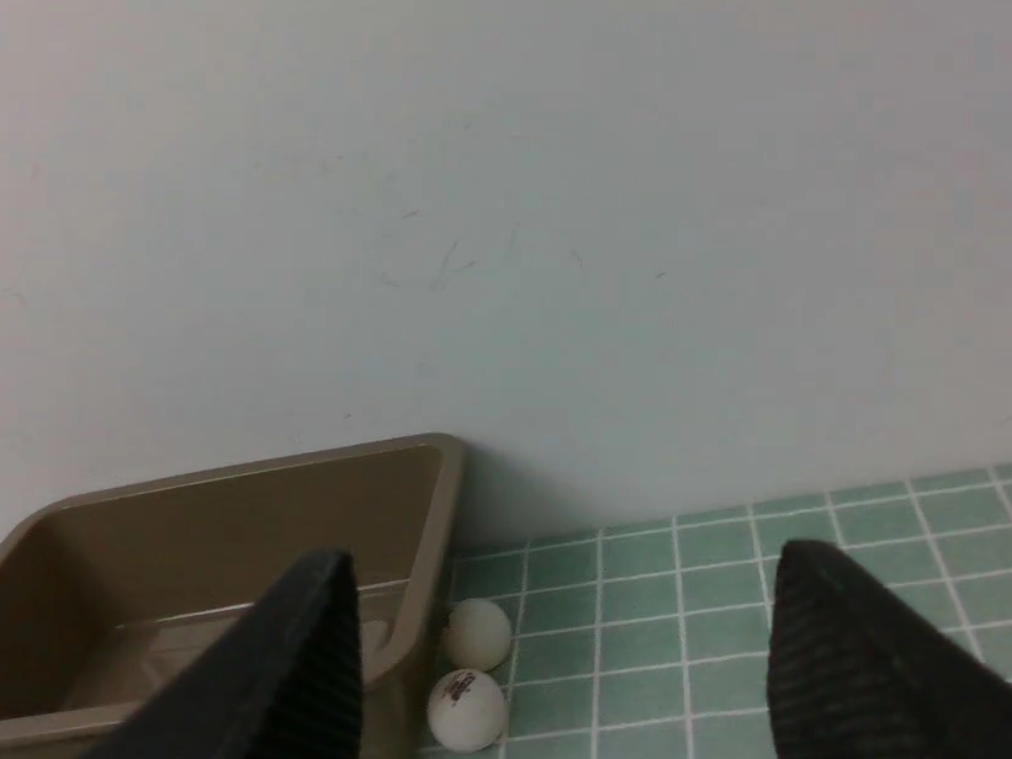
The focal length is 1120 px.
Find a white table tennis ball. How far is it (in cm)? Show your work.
Location: (465, 698)
Edges: (427, 710), (504, 710)
Size in pixels = 504 - 427 = 77 px
Physical size: about 3.9 cm
Depth = focal length * physical size / size in pixels = 1120 * 3.9 / 77 = 56.7 cm
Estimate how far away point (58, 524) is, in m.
0.738
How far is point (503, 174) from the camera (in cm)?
62.8
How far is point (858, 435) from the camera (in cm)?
68.3
